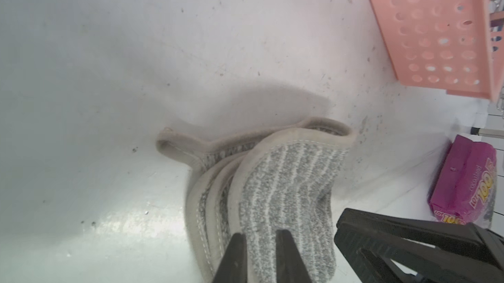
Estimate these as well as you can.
required lateral move for the hemmed layers at (287,189) = right
forward distance from the jaw tips along the gripper's axis to the hemmed layers at (287,189) (centimetres) = 5.2
